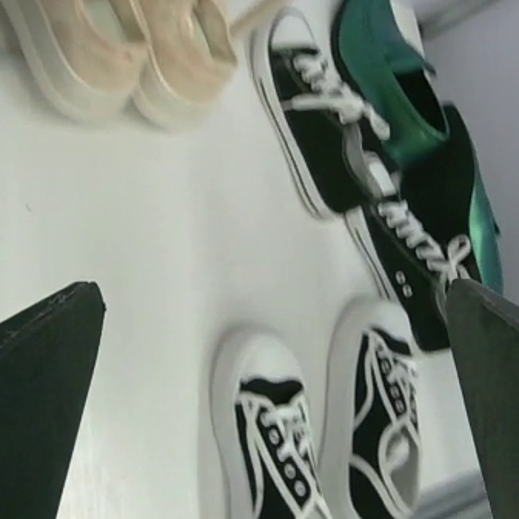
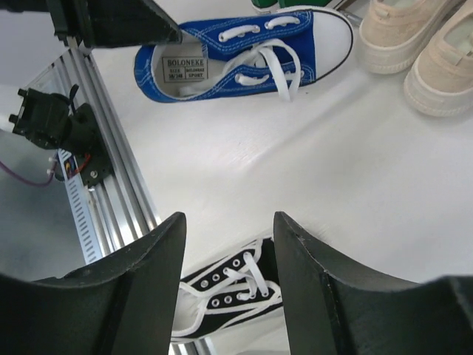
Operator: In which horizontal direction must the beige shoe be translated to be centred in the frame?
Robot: left
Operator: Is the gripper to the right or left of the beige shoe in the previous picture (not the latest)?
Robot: right
